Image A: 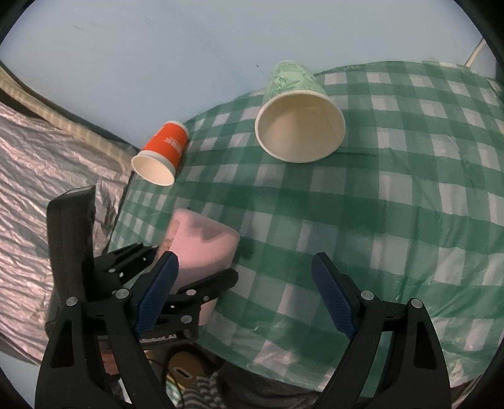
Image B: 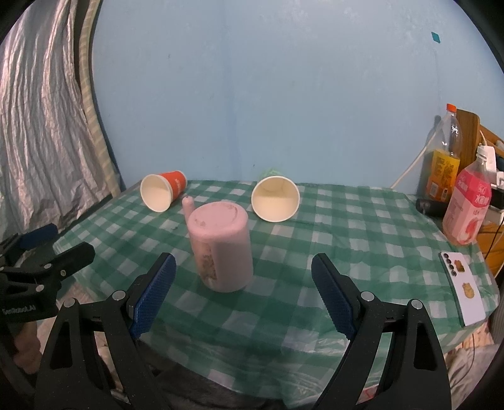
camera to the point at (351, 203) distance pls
38.6 cm.
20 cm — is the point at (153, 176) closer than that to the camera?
Nope.
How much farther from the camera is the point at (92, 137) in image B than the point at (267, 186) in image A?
29.9 cm.
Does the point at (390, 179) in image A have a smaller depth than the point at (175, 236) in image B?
Yep.
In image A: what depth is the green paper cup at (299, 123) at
20.0 cm.
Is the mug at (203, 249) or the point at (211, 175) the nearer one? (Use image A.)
The mug at (203, 249).
